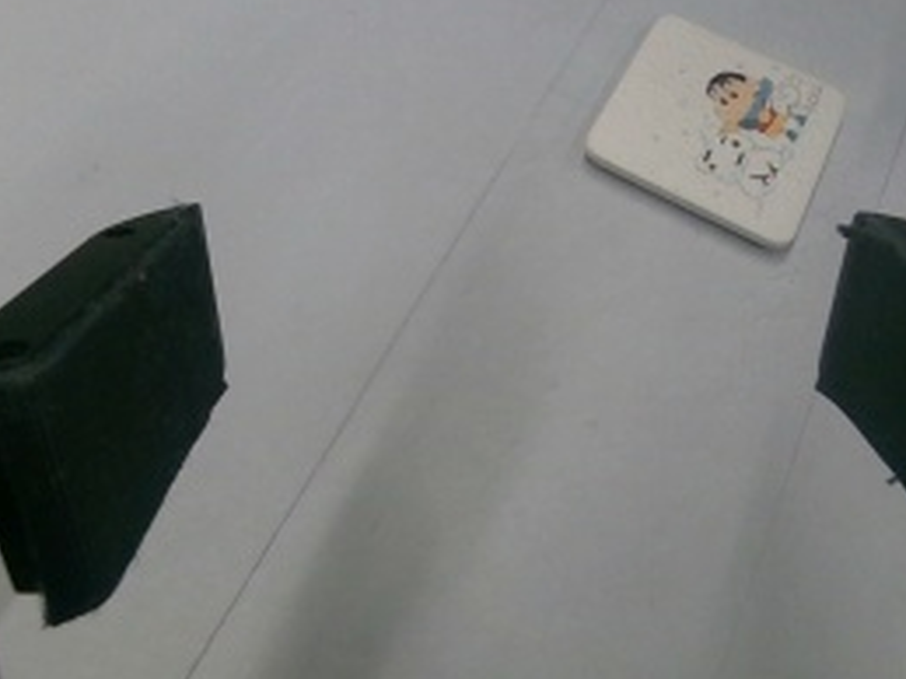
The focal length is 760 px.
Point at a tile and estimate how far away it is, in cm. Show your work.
Location: (718, 127)
Edge pixels: (616, 81), (816, 174)
Span in pixels = √((816 - 616)² + (174 - 81)²) = 221 px
True span ≈ 5.8 cm
Depth = focal length · true span / span in pixels = 760 · 5.8 / 221 = 19.9 cm
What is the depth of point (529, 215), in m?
0.190
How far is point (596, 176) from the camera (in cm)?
19.7
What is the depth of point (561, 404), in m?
0.171
